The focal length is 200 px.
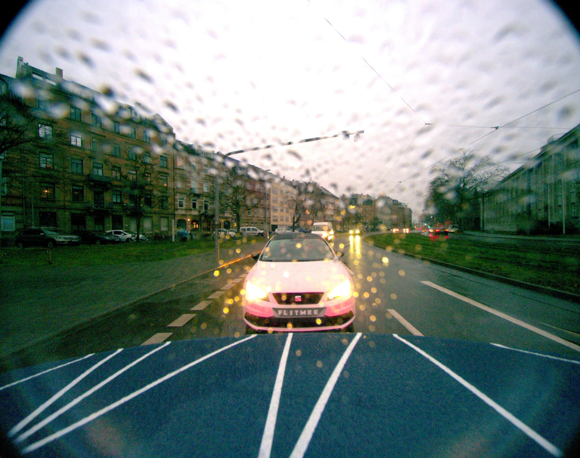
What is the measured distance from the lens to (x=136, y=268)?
833cm

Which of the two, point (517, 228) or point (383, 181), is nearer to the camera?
point (383, 181)

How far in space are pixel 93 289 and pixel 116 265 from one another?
13.3 ft

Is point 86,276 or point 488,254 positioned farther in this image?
point 488,254

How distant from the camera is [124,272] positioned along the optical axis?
7.71m

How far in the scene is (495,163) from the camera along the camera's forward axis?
38.7 metres

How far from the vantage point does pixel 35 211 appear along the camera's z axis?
23.2 metres

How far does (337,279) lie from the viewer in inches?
128

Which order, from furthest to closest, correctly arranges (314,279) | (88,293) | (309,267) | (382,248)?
(382,248)
(88,293)
(309,267)
(314,279)

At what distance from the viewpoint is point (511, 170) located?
37.2 m

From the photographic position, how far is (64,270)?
7.79 metres

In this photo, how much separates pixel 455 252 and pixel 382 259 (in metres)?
5.08

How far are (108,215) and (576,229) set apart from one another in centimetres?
5569

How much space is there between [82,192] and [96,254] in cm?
2631

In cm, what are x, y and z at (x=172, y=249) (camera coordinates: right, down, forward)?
(-943, 143, 1623)

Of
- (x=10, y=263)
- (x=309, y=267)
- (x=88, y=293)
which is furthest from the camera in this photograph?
(x=10, y=263)

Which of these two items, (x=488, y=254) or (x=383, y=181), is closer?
(x=488, y=254)

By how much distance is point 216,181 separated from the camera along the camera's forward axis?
10027 mm

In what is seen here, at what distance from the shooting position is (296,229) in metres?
47.8

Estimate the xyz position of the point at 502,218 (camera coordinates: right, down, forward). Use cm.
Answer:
(5420, -321, 5235)

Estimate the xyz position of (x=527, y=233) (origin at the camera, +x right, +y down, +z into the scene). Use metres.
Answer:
(27.09, 0.23, 23.36)

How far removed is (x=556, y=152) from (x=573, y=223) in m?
13.5

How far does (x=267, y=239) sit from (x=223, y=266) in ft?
61.8
